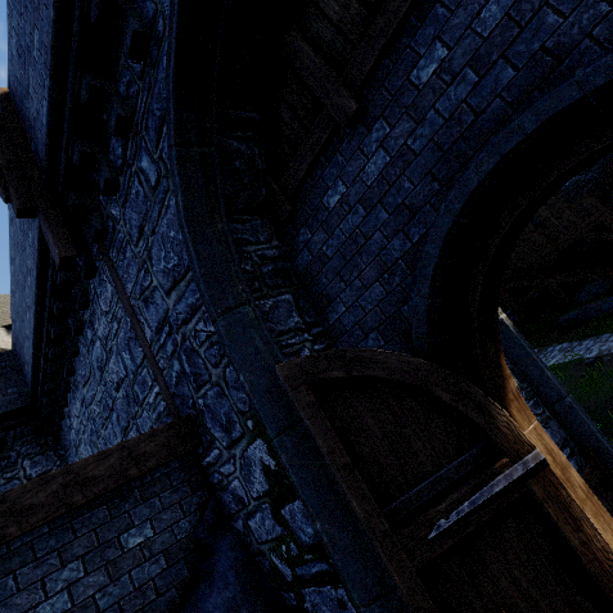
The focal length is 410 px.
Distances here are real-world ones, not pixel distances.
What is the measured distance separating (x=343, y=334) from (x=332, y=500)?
5.35ft

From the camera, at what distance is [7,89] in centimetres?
714

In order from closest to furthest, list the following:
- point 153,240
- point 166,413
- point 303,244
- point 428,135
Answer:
point 428,135, point 303,244, point 153,240, point 166,413

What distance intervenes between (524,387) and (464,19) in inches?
186

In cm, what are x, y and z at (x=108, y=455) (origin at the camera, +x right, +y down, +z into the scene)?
(-222, 165, 456)

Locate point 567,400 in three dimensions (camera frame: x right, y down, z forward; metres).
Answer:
(3.49, 1.24, 5.79)

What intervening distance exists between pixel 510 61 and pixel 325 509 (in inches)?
138

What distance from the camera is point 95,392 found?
8539 mm

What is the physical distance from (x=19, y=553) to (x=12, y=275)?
29.6ft

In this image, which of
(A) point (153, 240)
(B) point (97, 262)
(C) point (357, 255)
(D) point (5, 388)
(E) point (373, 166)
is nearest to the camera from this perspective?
(E) point (373, 166)

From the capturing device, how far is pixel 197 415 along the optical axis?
5160mm

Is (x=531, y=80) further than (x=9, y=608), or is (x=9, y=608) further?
(x=9, y=608)

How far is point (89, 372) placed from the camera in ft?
28.2

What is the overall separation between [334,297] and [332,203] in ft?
3.18

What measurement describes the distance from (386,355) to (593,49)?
2.31 meters

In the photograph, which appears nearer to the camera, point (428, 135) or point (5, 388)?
point (428, 135)

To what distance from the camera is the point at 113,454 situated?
4586 mm

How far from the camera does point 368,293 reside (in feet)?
13.2

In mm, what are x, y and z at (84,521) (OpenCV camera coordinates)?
(-2459, 2352, 4518)

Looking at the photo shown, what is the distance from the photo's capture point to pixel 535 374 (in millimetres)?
5925

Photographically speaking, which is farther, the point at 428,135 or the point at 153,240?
the point at 153,240

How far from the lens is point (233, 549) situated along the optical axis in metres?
4.83

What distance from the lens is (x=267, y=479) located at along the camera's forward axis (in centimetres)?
424
